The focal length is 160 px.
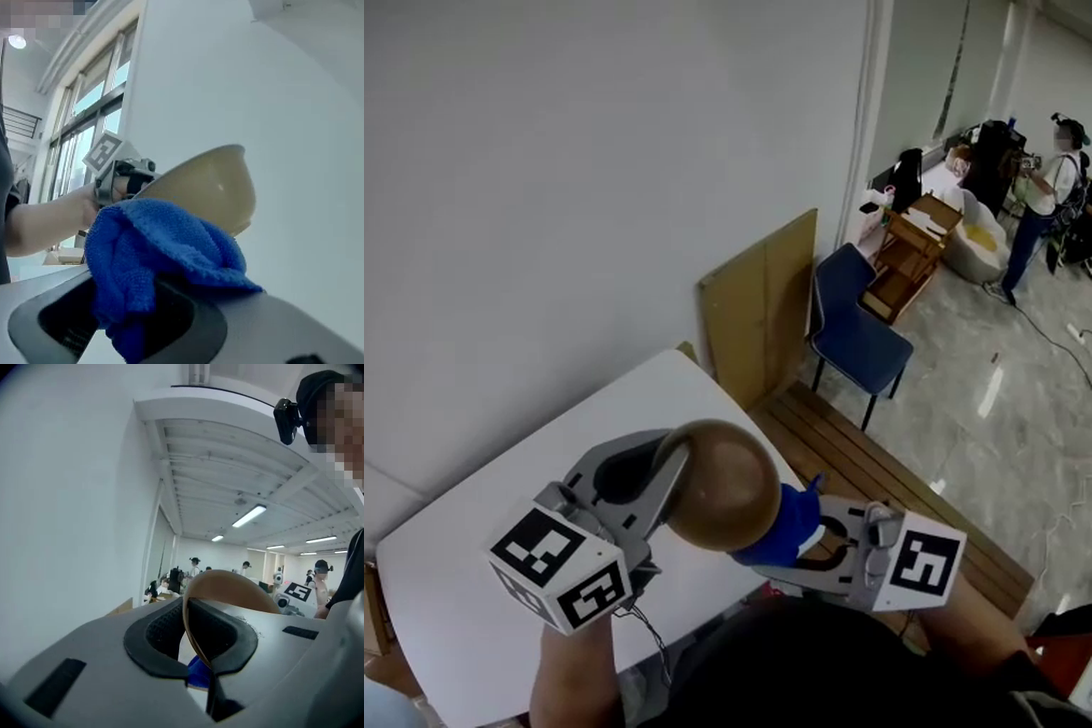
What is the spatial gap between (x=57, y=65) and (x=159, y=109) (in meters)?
3.85

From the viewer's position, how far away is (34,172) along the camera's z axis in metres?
2.64

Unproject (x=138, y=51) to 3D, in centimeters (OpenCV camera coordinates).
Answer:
(-33.3, -132.1, 135.5)

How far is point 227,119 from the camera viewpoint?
0.81m

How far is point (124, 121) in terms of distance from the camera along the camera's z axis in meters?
1.23

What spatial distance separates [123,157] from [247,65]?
0.94 m

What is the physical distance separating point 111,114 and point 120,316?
2.32 meters

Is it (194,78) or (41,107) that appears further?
(41,107)

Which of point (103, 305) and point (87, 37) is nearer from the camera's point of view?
point (103, 305)

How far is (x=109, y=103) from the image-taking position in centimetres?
188.4

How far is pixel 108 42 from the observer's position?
241.8 centimetres

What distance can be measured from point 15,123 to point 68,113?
161.7cm

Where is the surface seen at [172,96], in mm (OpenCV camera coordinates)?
(-40, -560, 1023)

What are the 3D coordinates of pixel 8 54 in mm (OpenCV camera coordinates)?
(-3822, -3372, 1852)

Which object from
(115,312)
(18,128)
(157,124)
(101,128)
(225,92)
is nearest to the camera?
(115,312)

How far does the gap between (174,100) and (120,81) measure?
5.119 feet

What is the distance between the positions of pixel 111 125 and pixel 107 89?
0.68 meters

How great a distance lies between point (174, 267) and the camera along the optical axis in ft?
0.29

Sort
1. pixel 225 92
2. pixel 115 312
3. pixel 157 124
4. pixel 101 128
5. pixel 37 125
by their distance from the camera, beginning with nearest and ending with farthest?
pixel 115 312 < pixel 225 92 < pixel 157 124 < pixel 101 128 < pixel 37 125

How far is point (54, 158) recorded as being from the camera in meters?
2.73

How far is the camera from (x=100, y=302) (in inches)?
2.76

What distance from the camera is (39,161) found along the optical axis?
275.3cm
